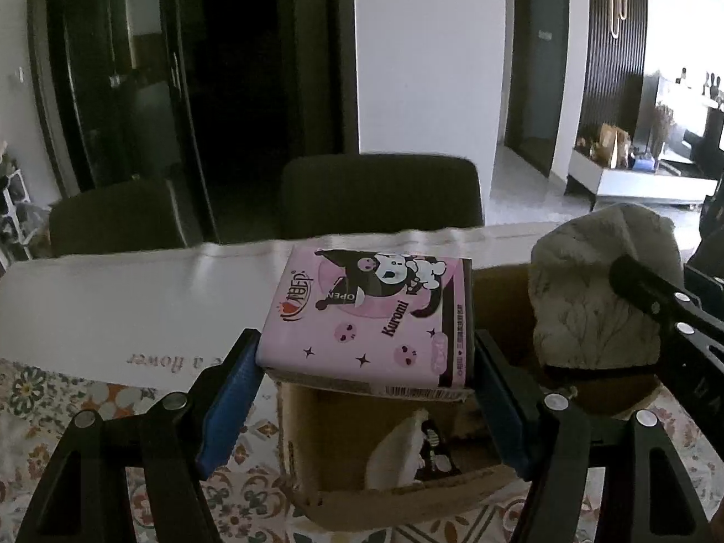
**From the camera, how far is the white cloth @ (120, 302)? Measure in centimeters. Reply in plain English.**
In this image, the depth of the white cloth @ (120, 302) is roughly 43.6 cm.

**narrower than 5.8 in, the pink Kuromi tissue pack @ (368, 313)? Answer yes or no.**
Yes

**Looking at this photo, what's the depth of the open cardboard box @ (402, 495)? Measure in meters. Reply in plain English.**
The open cardboard box @ (402, 495) appears at a camera distance of 0.125 m.

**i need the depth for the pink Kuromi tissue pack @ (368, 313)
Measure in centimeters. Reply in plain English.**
The pink Kuromi tissue pack @ (368, 313) is at a depth of 10.9 cm.

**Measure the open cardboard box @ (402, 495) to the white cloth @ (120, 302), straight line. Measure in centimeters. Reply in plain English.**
As the crow flies, the open cardboard box @ (402, 495) to the white cloth @ (120, 302) is 51.3 cm.

